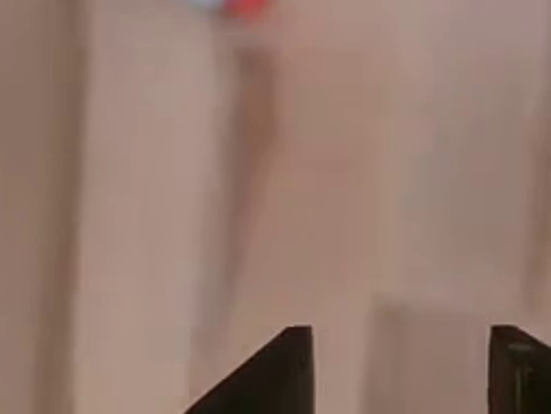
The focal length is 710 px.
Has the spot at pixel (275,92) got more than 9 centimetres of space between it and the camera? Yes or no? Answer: Yes
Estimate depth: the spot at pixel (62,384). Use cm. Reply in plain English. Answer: 22.9 centimetres.
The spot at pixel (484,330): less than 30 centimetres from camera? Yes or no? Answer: Yes
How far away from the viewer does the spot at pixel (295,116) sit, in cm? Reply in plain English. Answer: Maybe 19.2 centimetres.
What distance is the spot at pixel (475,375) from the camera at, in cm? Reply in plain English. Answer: Somewhere near 18.4 centimetres.
